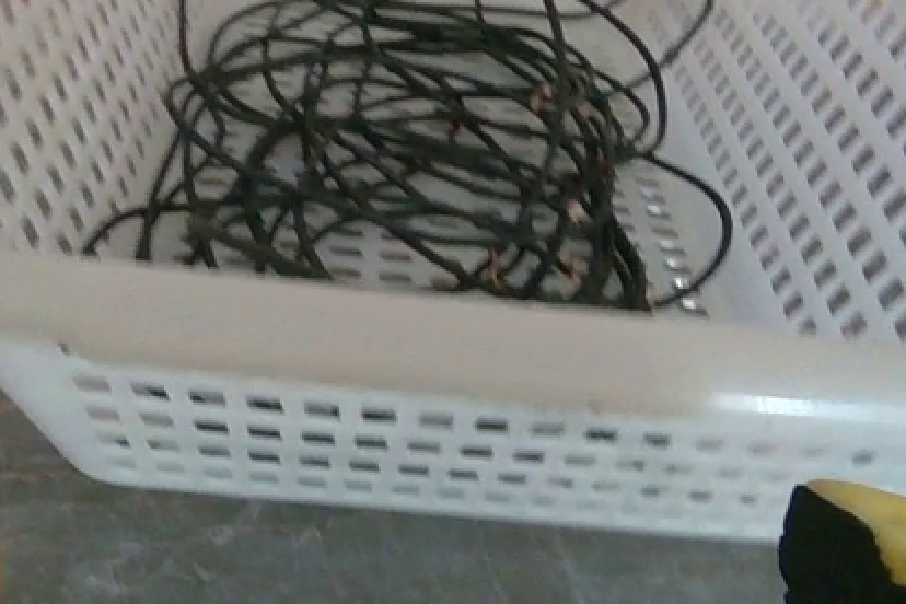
How far should I advance the hand so its fingertips are level with the white perforated plastic basket at pixel (340, 421)? Use millimetres. Leave out the unit. Answer: 54
How far is the white perforated plastic basket at pixel (340, 421) laterally from where the fingertips are? Use millimetres. Answer: 7 to the left
